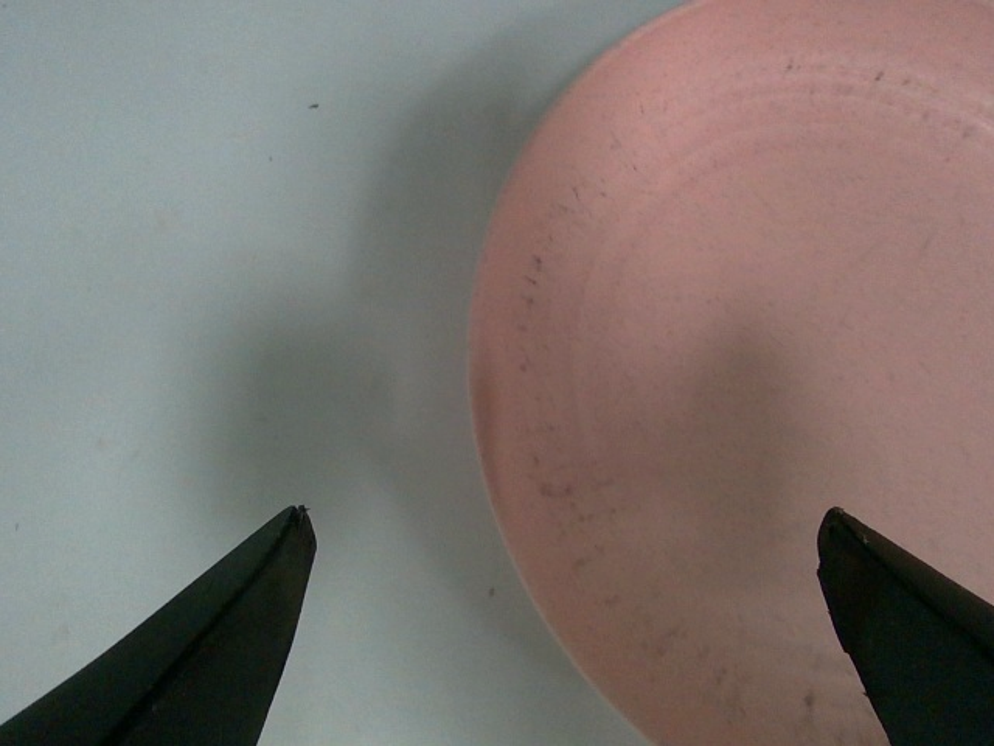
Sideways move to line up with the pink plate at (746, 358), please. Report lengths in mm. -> right 59 millimeters
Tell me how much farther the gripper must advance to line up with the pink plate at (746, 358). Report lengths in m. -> 0.071 meters
